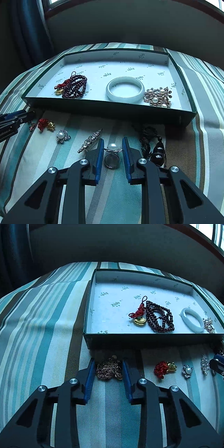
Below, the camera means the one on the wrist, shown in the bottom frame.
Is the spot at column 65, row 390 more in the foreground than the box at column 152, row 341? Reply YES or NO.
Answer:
YES
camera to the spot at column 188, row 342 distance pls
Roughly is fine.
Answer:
143mm
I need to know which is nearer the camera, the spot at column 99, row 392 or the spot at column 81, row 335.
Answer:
the spot at column 99, row 392
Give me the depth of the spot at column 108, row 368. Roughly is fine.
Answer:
122mm
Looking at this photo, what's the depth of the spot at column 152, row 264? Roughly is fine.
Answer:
603mm
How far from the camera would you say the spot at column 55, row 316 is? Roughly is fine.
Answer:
171mm
